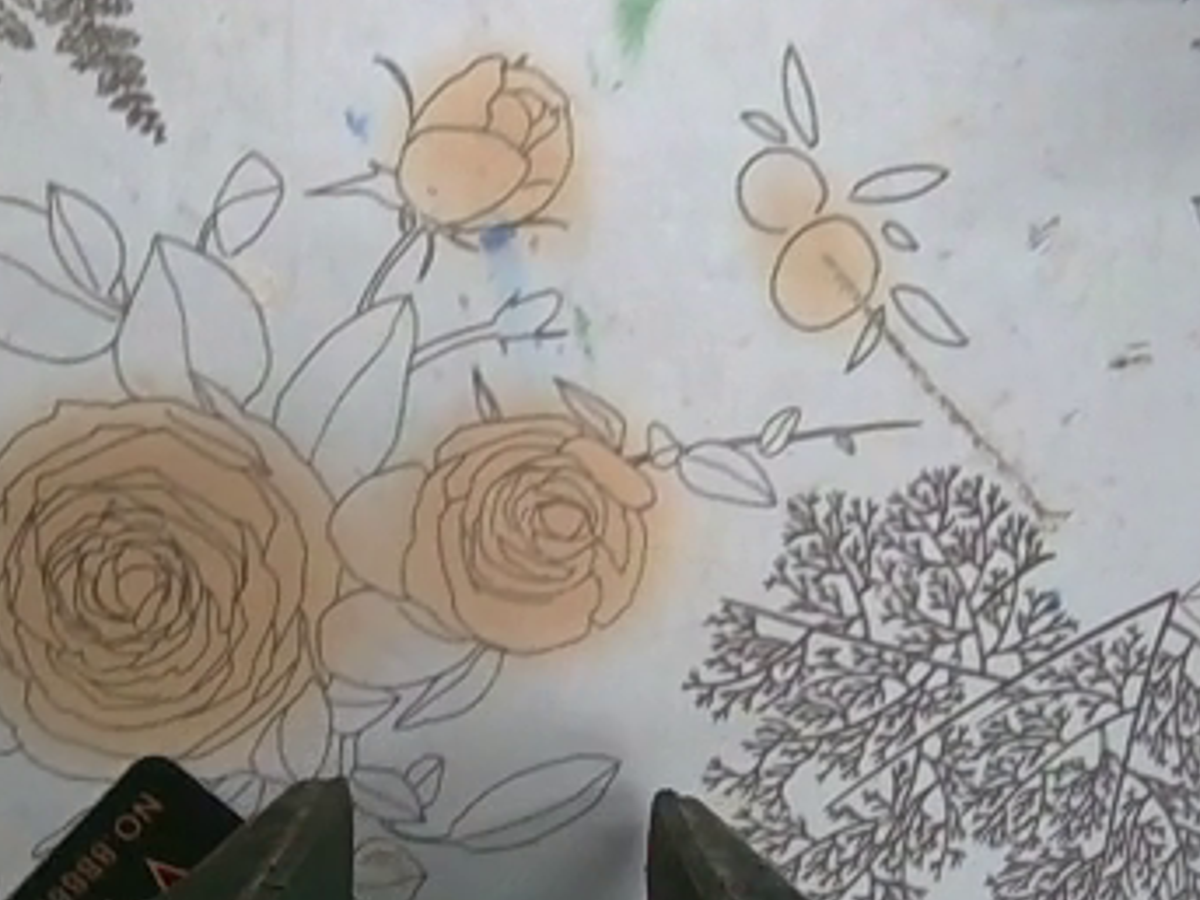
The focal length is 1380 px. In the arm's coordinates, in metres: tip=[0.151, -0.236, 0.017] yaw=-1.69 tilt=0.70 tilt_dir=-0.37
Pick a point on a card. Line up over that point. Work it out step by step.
Card: pixel (131, 835)
Spot straight below the gripper: (482, 810)
Error right in the image ≈ -0.038 m
Error up in the image ≈ -0.001 m
Image right, in the arm's axes = (cos(yaw), sin(yaw)) = (cos(-1.69), sin(-1.69)) = (-0.119, -0.993)
Image up, in the arm's axes = (-sin(yaw), cos(yaw)) = (0.993, -0.119)
Move = error right × image right + error up × image up = -0.038 × (-0.119, -0.993) + (-0.001) × (0.993, -0.119) = (0.004, 0.038) m
New position = tip + move = (0.151, -0.236) + (0.004, 0.038) = (0.155, -0.198) m
Length of the move = √(0.004² + 0.038²) = 0.038 m
Lined up before moving (within 0.02 m)? 0.038 ≥ 0.02, so no
